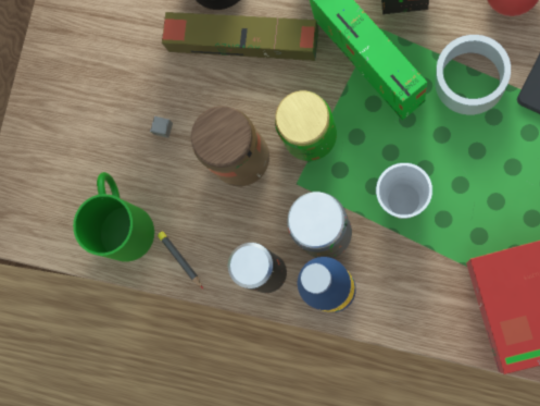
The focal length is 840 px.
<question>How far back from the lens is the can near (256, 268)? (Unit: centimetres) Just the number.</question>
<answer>97.1</answer>
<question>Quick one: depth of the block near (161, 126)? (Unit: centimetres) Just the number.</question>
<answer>113.3</answer>
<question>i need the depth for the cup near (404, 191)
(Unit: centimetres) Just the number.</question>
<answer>108.8</answer>
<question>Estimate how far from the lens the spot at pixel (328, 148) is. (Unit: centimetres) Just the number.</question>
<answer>108.9</answer>
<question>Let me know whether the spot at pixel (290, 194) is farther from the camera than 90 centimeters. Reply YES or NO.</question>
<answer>YES.</answer>
